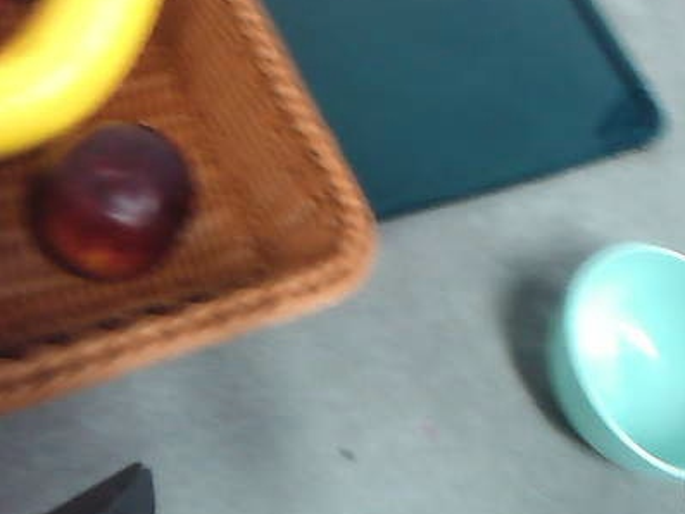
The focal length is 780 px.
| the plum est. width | 2.6 in. |
